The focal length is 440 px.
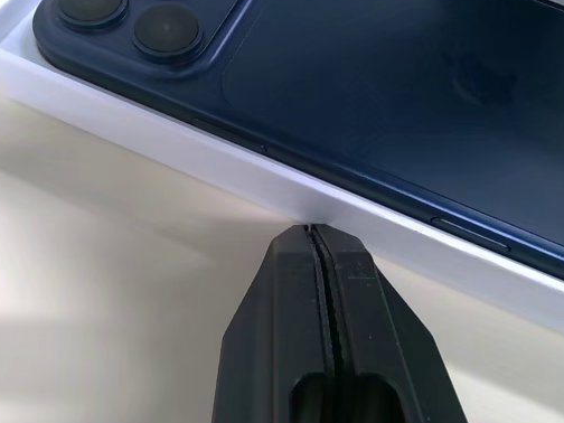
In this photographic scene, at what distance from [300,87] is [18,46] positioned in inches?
2.45

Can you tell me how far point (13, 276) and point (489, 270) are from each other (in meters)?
0.097

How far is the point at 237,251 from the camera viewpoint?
9.9cm

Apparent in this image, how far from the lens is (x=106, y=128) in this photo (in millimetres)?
96

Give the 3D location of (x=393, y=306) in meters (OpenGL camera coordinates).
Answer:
(0.017, -0.014, -0.067)

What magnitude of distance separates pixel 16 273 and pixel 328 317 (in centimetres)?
6.9

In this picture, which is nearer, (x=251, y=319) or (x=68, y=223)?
(x=251, y=319)

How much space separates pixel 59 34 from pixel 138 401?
76 mm

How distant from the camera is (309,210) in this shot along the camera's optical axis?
0.301 feet

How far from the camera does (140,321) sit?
9.2 cm

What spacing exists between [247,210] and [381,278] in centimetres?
3.8

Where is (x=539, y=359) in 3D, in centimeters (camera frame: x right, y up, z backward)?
(5.8, -3.3, -10.0)

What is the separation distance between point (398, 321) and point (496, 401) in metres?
0.049

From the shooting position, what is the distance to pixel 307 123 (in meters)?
0.088

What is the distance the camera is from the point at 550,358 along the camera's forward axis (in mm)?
101

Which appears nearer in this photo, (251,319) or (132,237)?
(251,319)

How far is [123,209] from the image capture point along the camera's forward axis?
0.329 ft

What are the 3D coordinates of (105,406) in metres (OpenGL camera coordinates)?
(-0.034, -0.038, -0.085)

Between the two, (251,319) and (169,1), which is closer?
(251,319)

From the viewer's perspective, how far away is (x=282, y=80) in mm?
92

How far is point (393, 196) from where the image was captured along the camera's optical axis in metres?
0.084
